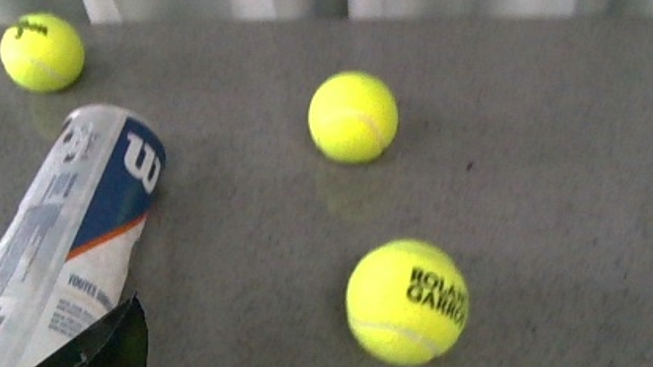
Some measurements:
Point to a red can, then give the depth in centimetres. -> Not found.
